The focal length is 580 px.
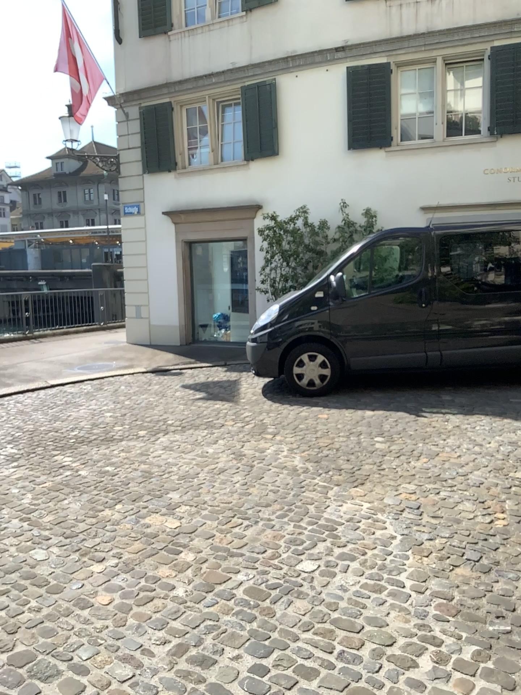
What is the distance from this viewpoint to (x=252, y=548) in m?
3.09

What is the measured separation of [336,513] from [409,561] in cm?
68

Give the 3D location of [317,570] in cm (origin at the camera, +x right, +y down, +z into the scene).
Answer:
(27, 110, 283)

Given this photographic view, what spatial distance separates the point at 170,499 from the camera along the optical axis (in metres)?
3.83

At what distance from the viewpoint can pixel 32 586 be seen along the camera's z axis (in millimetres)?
2834

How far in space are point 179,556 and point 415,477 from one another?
5.85ft

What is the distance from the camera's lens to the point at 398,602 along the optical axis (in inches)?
99.5

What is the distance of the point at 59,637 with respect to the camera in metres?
2.40

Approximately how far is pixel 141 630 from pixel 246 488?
159 centimetres

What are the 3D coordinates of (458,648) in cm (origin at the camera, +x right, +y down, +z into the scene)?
(75, 115, 221)

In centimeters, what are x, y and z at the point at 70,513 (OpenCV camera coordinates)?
(-122, 107, 370)

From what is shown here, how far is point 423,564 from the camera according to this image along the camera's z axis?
2.84 metres

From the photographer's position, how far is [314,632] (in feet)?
7.70

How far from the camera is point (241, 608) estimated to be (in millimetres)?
2535

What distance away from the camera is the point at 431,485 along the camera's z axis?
3.85m
